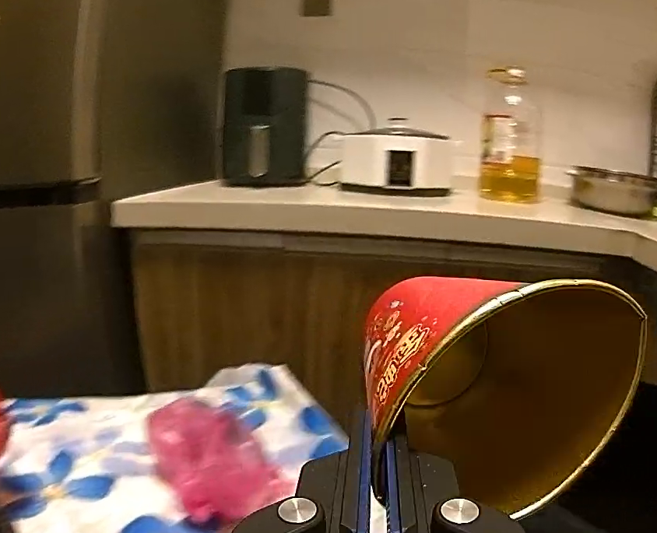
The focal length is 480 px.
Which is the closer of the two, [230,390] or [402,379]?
[402,379]

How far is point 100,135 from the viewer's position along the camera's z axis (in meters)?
0.784

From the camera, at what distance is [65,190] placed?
74.8cm

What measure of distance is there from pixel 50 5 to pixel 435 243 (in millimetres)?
842

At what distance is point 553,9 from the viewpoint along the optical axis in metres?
1.136

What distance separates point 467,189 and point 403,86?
13.47 inches

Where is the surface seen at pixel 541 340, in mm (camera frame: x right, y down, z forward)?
(69, 24, 142)

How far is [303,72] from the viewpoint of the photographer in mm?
1141

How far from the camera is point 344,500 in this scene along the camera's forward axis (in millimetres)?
83

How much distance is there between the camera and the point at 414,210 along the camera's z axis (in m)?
0.779

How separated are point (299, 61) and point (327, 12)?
0.168 m

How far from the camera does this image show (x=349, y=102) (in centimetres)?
127.9

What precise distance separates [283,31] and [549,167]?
2.849 ft

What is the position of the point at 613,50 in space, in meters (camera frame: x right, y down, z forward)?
(0.828, -0.672, 1.132)

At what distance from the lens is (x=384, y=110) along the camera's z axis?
4.196 ft

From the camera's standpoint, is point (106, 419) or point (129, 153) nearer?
point (106, 419)

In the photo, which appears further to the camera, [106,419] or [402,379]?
[106,419]

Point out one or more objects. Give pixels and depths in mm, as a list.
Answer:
- red paper cup (507, 383): 151 mm
